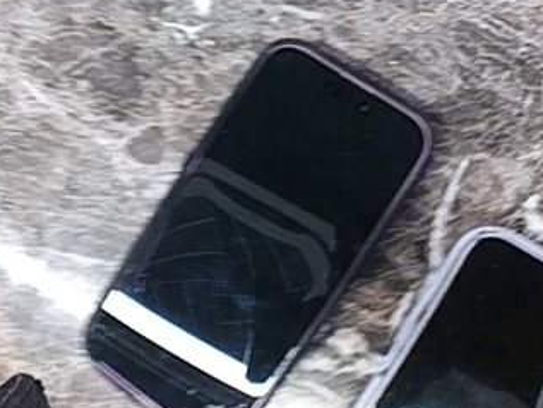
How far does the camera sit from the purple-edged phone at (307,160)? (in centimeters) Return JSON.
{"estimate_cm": 21.2}
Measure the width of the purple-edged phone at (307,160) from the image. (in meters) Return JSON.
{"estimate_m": 0.072}
